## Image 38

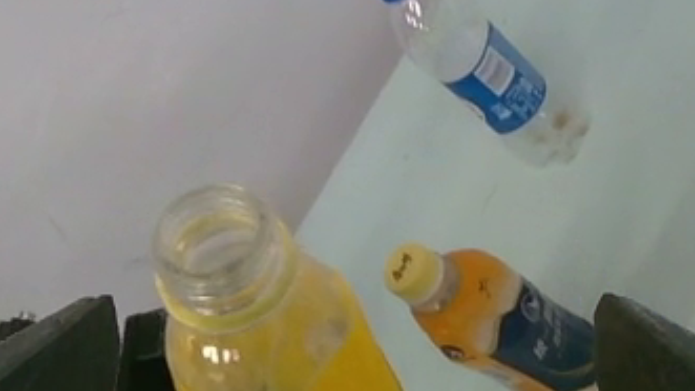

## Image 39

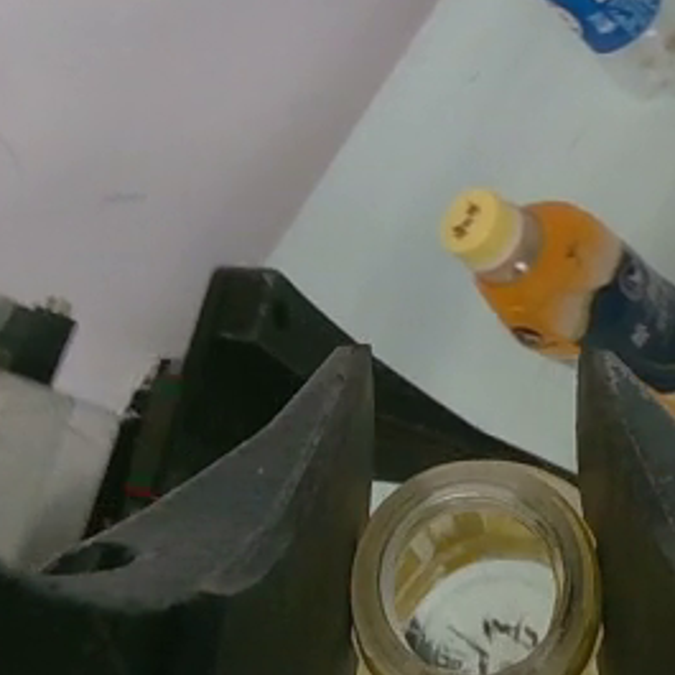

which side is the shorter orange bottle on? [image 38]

right

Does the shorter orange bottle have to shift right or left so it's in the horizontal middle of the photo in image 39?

left

